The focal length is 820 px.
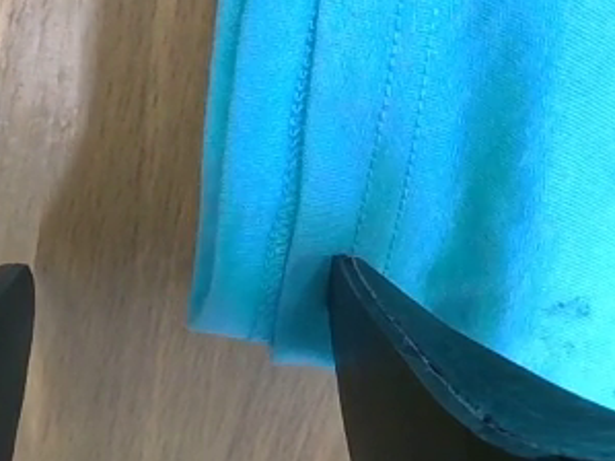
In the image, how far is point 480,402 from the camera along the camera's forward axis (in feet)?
0.280

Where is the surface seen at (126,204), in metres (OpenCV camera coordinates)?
(-0.034, -0.005, 0.149)

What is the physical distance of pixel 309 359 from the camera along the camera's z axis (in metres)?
0.159

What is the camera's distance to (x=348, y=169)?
0.469 feet

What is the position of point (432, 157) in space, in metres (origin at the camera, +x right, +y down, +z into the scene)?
(0.021, -0.013, 0.145)

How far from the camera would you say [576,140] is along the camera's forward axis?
14.3cm

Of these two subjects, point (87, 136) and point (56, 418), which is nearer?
point (87, 136)

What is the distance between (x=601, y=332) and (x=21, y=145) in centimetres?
11.3

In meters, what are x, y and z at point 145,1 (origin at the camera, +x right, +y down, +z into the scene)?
(-0.028, -0.039, 0.134)

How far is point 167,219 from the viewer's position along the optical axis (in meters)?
0.150

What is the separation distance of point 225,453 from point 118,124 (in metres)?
0.073

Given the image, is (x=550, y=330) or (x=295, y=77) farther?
(x=550, y=330)

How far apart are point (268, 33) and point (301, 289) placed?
47 millimetres

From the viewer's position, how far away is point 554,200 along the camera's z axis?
0.146m

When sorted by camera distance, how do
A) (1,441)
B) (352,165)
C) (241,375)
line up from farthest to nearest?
(241,375) → (352,165) → (1,441)

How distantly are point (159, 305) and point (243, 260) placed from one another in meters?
0.021

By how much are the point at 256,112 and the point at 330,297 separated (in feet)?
0.123

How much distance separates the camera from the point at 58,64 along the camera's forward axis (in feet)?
0.454

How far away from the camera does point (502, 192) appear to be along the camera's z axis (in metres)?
0.146

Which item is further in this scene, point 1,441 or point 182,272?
point 182,272

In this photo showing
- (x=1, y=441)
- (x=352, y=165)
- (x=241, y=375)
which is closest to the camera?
(x=1, y=441)

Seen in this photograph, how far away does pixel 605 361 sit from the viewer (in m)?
0.162

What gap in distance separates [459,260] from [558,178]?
0.073ft
